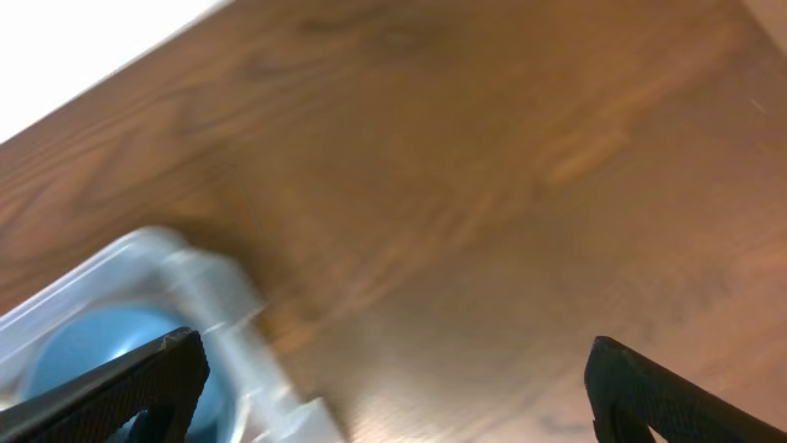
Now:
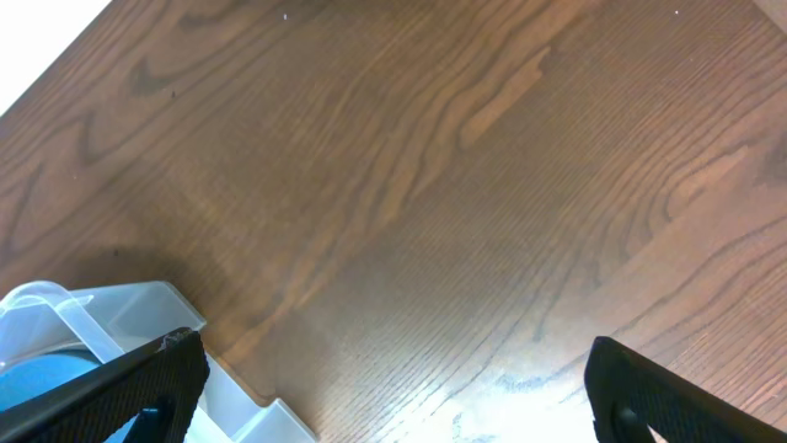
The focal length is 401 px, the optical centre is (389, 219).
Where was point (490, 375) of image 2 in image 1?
[533, 414]
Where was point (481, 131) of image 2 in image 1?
[563, 177]
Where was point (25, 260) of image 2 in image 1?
[100, 212]
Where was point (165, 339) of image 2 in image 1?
on the gripper
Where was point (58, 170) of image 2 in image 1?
[153, 134]
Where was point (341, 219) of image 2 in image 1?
[416, 233]
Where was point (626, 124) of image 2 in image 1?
[699, 197]
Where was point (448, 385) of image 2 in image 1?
[489, 417]
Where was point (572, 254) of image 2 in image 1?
[630, 309]
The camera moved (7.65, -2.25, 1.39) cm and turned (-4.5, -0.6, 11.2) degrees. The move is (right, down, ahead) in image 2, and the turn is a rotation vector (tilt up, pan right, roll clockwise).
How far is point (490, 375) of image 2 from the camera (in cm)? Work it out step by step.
Same point in image 1: (533, 414)
Lens distortion: small
With the camera's turn undone = (533, 414) rotated by (4.5, 0.6, -11.2) degrees = (564, 347)
Shift in x = 564 − 490 = 74 px
Pixels from centre = 564 − 389 = 175 px
Depth = (focal length × move right − pixels from centre × move ahead) ÷ shift = (401 × 7.65 − 175 × 1.39) ÷ 74 = (3067.65 − 243.25) ÷ 74 = 2824.4 ÷ 74 = 38.2 cm
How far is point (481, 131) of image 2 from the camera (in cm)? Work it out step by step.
Same point in image 1: (563, 177)
Lens distortion: small
With the camera's turn undone = (563, 177) rotated by (4.5, 0.6, -11.2) degrees = (556, 111)
Shift in x = 556 − 481 = 75 px
Pixels from centre = 556 − 389 = 167 px
Depth = (focal length × move right − pixels from centre × move ahead) ÷ shift = (401 × 7.65 − 167 × 1.39) ÷ 75 = (3067.65 − 232.13) ÷ 75 = 2835.52 ÷ 75 = 37.8 cm
